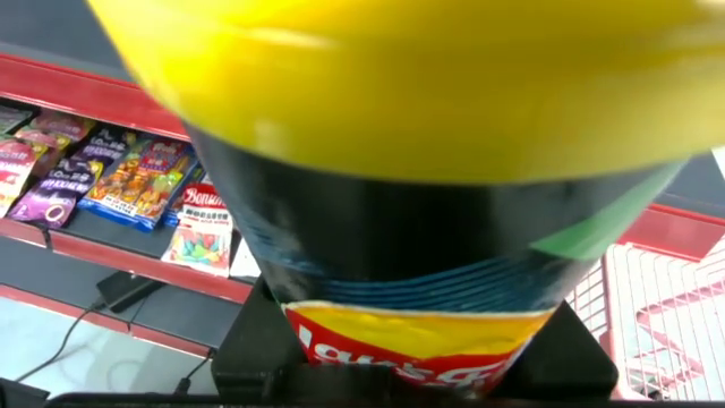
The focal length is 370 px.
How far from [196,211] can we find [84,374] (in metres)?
0.69

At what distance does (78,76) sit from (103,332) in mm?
980

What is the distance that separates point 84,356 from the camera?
1.01 metres

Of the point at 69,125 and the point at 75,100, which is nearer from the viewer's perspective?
the point at 75,100

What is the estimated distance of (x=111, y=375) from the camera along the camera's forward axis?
39.06 inches

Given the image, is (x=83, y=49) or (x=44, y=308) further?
(x=44, y=308)

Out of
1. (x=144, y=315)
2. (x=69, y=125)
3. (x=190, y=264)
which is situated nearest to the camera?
(x=190, y=264)

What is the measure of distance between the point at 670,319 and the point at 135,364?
3.812ft

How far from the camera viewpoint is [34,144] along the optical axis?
2.517 ft

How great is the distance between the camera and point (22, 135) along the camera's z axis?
30.95 inches

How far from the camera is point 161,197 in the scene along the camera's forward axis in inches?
28.11

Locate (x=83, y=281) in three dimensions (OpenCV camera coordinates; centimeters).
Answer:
(-75.8, 21.0, 101.6)

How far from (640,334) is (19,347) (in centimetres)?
141.3

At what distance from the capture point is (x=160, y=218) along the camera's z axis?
2.313ft

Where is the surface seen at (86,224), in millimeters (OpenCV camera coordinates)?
(-515, 38, 698)

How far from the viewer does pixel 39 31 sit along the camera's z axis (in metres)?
0.36

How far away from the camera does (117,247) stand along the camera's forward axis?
0.68 meters

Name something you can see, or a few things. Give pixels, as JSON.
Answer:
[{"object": "yellow-lidded chip can", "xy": [431, 237]}]
